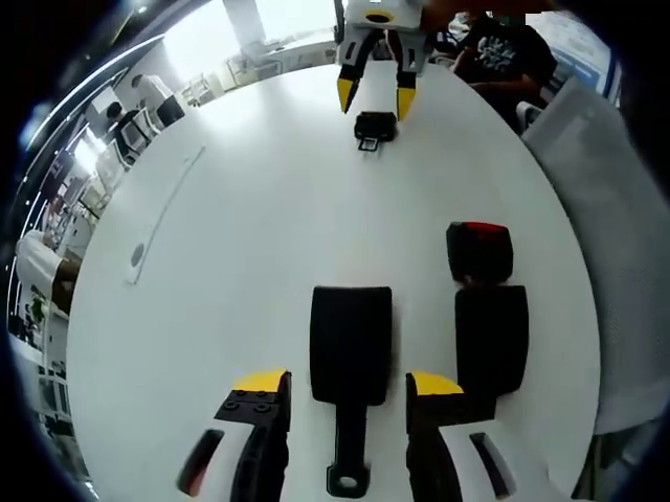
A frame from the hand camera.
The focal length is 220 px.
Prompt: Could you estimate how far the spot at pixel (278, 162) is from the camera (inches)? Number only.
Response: 9

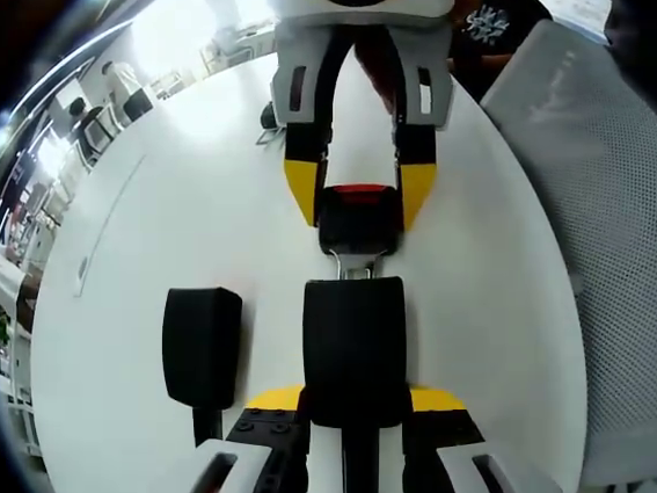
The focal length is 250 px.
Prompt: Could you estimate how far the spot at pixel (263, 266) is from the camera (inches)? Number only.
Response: 6

